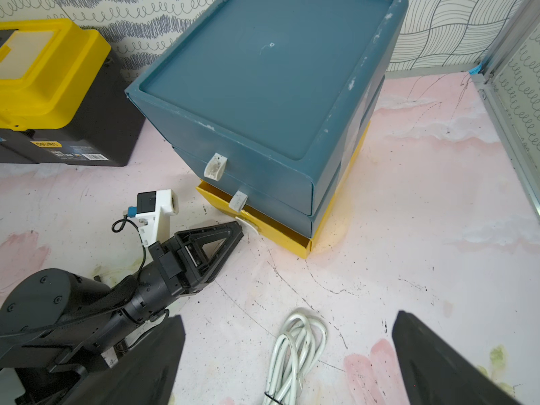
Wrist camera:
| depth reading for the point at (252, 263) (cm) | 36.0 |
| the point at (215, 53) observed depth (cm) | 21.2 |
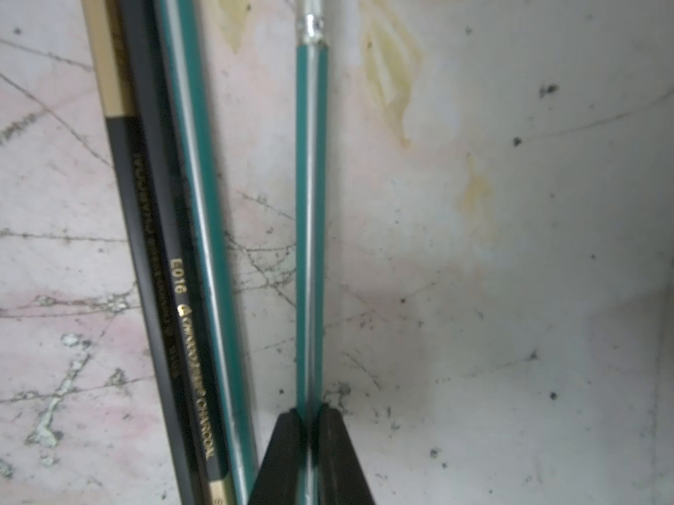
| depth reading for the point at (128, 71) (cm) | 6.9 |
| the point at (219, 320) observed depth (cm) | 8.7 |
